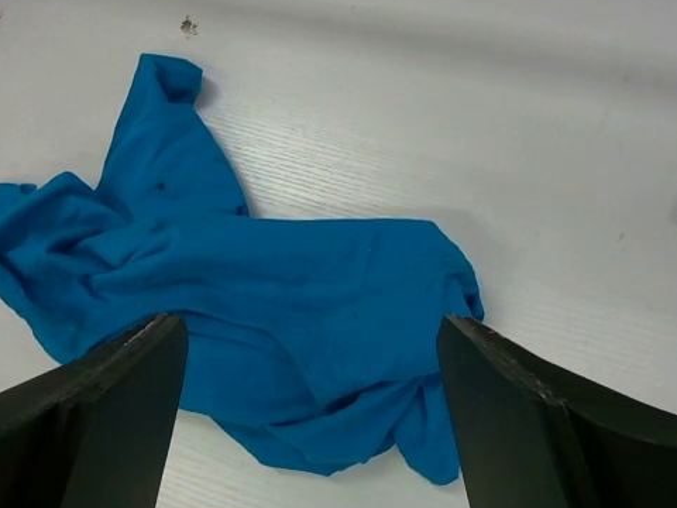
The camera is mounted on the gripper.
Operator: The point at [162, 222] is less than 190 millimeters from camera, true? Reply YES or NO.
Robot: NO
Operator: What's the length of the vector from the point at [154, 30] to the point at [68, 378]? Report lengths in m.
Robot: Close to 0.45 meters.
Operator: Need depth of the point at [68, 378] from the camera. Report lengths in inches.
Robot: Somewhere near 4 inches.
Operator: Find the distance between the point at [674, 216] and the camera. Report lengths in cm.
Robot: The point at [674, 216] sits about 39 centimeters away.
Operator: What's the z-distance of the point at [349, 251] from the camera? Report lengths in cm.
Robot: It's about 35 centimeters away.
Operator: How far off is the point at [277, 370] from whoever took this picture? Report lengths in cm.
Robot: The depth is 35 centimeters.
